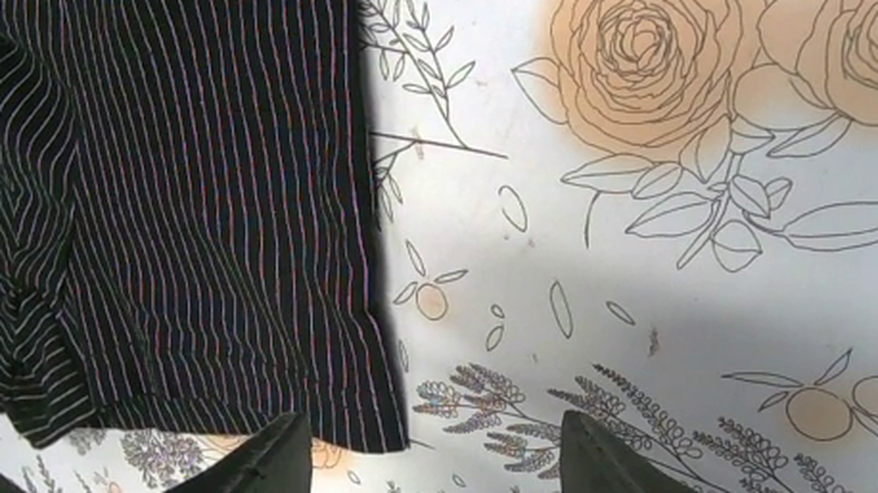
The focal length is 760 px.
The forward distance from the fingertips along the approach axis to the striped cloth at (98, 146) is 11.0 cm.
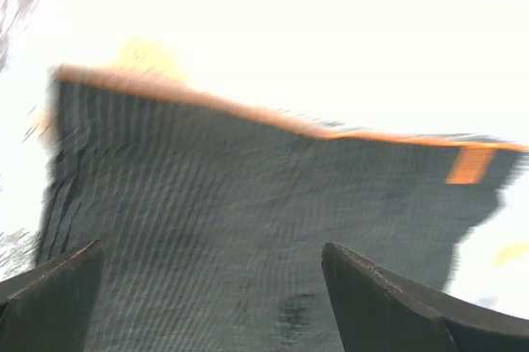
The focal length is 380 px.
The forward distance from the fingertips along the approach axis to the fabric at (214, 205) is 5.4 cm.
